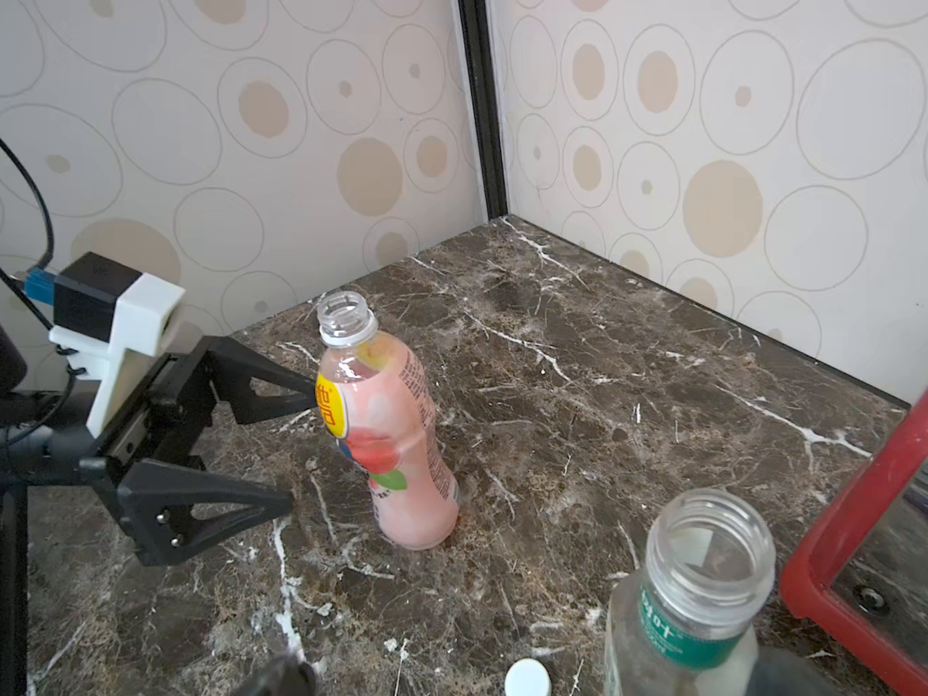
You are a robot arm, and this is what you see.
Which way, left or right, should the view swing so the shot moves off the yellow-red label at pixel x=329, y=398 and onto the small white cap at pixel x=527, y=677?
(a) right
(b) left

(a)

Which way, rightward or leftward in the camera's view, must the green label at pixel x=697, y=654 be slid to knock into the bottle at pixel x=375, y=404?
(a) rightward
(b) leftward

(b)

If this camera image were flipped horizontally once, which side of the small white cap at pixel x=527, y=677 would the bottle at pixel x=375, y=404 be on: left or right?
(a) right
(b) left

(a)

Is the pixel column number of the green label at pixel x=697, y=654 higher than that of the image's centre column?
(a) yes
(b) no

(a)

